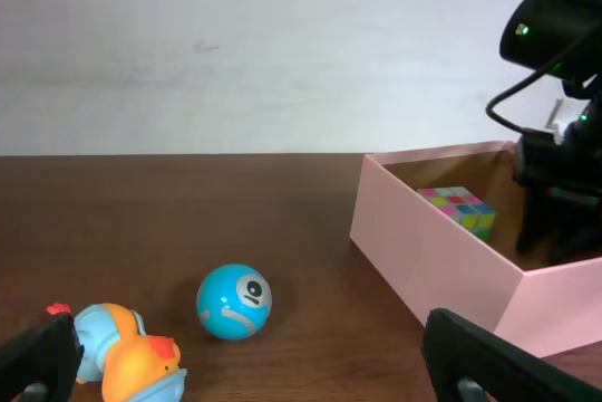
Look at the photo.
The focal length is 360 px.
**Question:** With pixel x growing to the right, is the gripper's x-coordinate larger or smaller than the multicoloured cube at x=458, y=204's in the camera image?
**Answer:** smaller

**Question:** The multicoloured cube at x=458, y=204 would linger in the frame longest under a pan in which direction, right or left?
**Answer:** right

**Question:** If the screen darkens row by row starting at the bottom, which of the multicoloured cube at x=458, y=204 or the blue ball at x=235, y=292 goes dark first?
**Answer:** the blue ball

